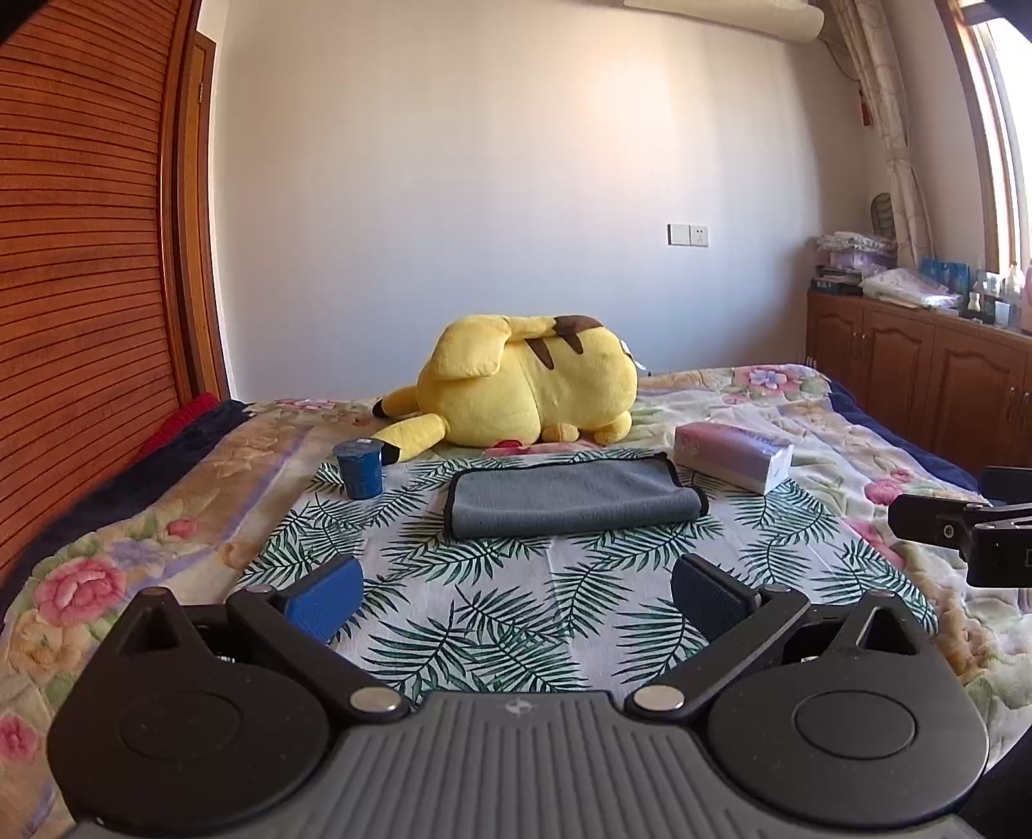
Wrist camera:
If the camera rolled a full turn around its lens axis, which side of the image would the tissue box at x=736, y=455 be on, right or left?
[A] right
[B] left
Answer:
[A]
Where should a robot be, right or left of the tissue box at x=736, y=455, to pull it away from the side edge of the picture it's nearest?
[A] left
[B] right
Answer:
[A]
